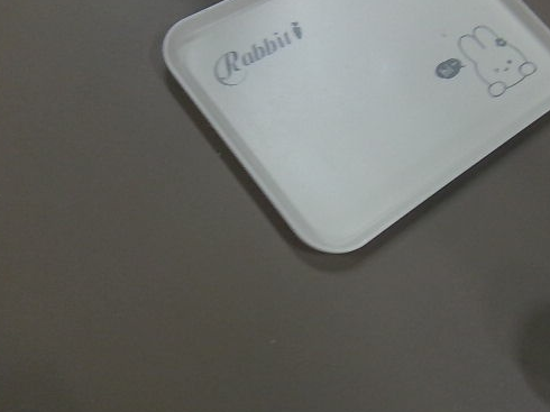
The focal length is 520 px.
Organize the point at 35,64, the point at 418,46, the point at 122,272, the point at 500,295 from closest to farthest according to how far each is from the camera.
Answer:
1. the point at 122,272
2. the point at 500,295
3. the point at 35,64
4. the point at 418,46

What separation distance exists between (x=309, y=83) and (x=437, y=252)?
165mm

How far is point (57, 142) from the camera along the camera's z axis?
14.80 inches

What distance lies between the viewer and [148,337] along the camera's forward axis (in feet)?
1.101

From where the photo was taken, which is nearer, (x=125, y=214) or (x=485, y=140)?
(x=125, y=214)

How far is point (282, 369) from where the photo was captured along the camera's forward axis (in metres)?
0.337

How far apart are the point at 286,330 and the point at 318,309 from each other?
2.6cm

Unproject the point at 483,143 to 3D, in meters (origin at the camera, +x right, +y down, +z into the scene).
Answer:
(0.169, -0.051, 0.415)

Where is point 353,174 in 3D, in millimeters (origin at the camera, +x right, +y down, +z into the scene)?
(59, -24, 392)

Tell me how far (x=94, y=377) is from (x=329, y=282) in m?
0.160

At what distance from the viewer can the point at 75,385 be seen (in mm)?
321

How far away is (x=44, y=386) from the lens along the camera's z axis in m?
0.319

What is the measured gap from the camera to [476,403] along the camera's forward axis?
13.45 inches

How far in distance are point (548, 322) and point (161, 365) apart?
0.897ft

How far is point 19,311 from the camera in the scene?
33.3cm

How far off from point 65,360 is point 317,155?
0.717 ft

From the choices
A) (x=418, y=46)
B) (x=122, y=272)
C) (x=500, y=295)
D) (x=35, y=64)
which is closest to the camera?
(x=122, y=272)

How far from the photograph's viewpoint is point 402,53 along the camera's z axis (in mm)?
439

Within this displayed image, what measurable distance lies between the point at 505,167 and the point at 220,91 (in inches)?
9.24

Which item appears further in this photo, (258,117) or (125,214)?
(258,117)

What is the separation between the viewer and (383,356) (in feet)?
1.137

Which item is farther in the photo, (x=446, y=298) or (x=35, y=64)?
(x=35, y=64)

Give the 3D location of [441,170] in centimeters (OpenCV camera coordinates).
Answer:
(13.0, -2.8, 40.2)
